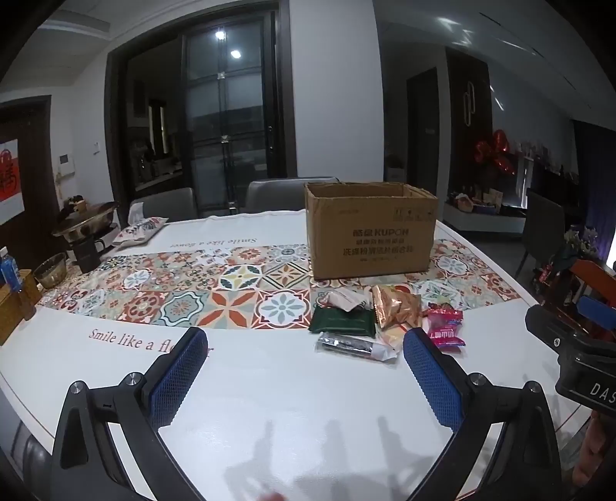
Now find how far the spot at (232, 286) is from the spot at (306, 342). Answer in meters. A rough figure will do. ~0.20 m
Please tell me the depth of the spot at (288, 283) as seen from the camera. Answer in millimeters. ~435 mm
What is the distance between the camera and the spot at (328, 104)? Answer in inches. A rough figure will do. ~51 in
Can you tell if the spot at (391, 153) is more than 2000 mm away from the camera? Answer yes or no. yes
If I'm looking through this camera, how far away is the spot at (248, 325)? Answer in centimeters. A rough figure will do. ~34 cm
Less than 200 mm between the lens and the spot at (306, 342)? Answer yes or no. no
